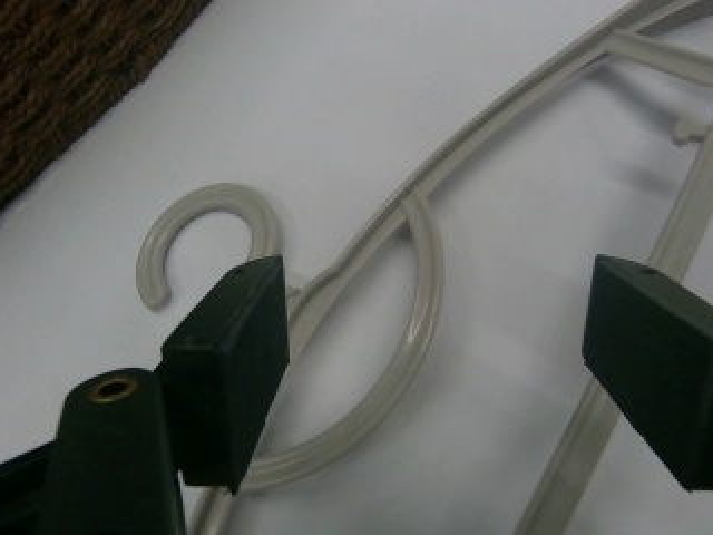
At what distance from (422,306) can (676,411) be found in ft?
0.332

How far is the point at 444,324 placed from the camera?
0.571ft

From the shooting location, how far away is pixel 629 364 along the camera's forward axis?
8.3 cm

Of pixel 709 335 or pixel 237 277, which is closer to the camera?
pixel 709 335

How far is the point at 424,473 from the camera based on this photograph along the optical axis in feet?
0.521

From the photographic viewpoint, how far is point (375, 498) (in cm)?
16.0

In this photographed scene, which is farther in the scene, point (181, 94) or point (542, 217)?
point (181, 94)

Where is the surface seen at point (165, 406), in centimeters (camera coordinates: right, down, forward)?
(-2.7, 2.0, 7.2)

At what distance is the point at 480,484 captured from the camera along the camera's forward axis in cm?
15.3

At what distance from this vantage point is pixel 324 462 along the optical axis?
6.05 inches

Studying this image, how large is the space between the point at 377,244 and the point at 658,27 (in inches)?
5.71

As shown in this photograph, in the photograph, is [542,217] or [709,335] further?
[542,217]

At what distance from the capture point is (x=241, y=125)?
0.756 feet

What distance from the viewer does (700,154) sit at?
142mm

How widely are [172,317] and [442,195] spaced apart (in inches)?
4.74

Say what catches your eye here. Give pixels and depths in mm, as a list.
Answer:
- hook [219,197]: 217 mm

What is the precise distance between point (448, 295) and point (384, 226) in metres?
0.036

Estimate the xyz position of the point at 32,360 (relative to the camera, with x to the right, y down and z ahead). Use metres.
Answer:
(-0.136, 0.039, 0.213)
